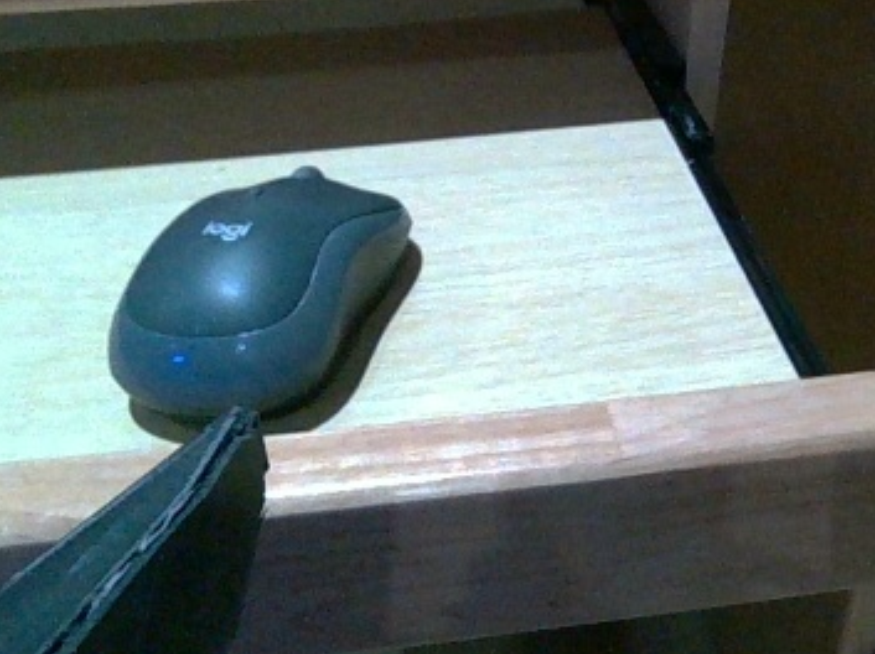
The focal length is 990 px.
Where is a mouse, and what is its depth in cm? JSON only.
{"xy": [259, 291], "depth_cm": 21.7}
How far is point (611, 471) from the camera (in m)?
0.19
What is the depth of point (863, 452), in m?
0.19
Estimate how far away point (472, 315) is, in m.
0.26
